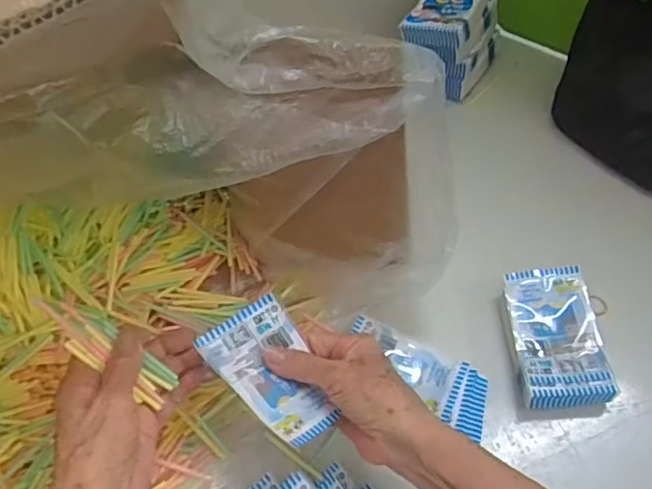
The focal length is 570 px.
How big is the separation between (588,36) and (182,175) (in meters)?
0.443

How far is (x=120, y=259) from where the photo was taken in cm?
51.7

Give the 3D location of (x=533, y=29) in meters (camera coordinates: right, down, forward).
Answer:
(0.274, -0.283, 0.733)

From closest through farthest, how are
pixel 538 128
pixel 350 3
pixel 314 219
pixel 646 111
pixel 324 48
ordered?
pixel 324 48
pixel 314 219
pixel 646 111
pixel 538 128
pixel 350 3

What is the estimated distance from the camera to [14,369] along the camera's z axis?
1.592 feet

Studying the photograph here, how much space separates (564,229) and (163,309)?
48.3cm

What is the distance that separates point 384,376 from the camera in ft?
1.234

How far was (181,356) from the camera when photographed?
0.419 metres

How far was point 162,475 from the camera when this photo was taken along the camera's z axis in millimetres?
455

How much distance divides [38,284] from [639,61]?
1.912 ft

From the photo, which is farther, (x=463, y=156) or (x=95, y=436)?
(x=463, y=156)

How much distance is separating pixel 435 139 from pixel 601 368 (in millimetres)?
398

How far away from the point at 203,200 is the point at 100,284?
116 mm

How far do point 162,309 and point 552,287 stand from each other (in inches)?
13.64

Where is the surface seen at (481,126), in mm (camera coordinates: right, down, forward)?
(201, -153, 722)

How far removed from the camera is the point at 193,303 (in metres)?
0.528

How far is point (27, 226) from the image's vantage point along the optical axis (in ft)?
1.675

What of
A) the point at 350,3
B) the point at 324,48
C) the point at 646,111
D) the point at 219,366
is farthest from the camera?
the point at 350,3

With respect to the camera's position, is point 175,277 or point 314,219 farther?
point 175,277

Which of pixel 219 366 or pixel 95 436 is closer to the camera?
pixel 95 436

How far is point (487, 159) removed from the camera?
0.729 meters

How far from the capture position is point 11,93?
264 millimetres

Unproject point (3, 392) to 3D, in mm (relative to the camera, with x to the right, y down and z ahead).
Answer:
(-261, 121, 480)
